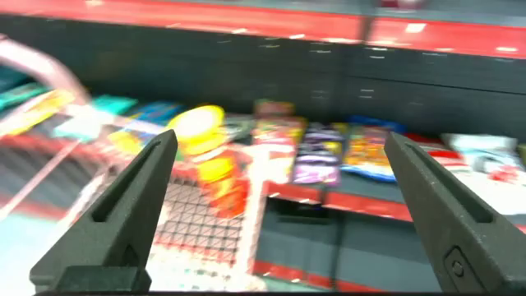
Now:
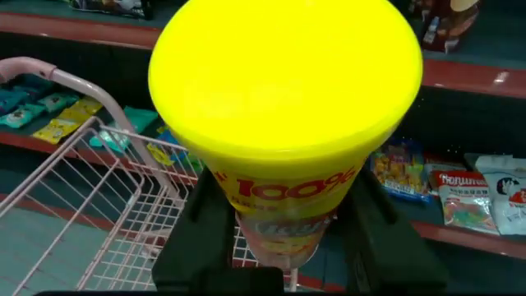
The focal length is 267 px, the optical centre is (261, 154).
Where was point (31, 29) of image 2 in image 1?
out of view
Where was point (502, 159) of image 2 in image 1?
[481, 137]
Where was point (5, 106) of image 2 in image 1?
out of view
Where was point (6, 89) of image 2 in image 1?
out of view
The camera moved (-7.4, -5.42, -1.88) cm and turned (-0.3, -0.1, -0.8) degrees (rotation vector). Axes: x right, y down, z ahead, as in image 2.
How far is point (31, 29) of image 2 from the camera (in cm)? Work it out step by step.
Match in image 1: out of view, so can't triangulate
Depth by eye: about 56.9 cm
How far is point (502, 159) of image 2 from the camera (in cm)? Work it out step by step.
Match in image 1: (481, 137)
Lens distortion: too large to triangulate
Depth by eye: about 74.3 cm
